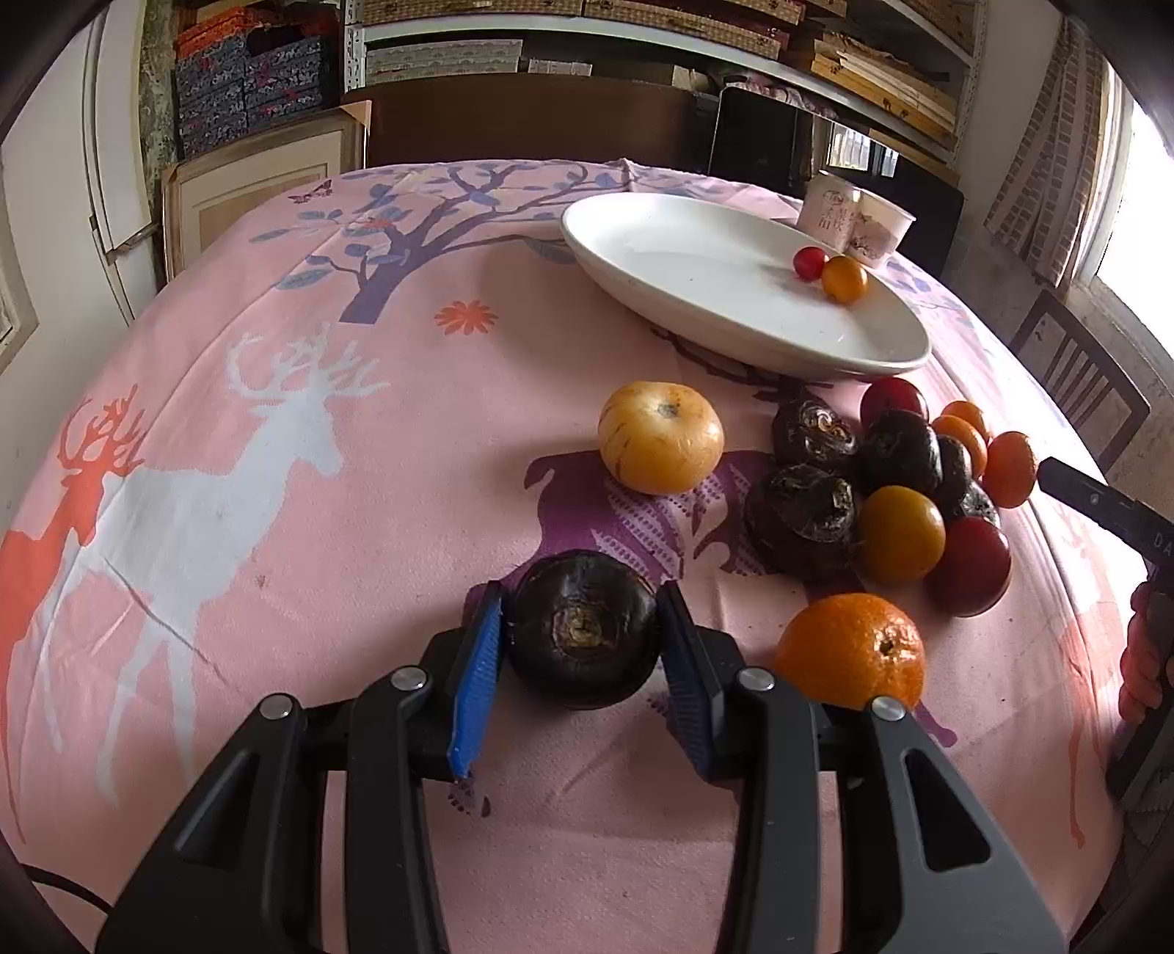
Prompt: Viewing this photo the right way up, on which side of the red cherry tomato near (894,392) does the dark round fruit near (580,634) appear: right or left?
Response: left

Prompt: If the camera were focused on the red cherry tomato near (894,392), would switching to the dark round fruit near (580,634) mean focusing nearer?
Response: yes

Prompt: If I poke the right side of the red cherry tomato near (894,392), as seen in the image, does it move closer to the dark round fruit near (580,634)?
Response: yes

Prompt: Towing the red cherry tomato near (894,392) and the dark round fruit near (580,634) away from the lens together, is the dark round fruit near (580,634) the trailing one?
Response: yes

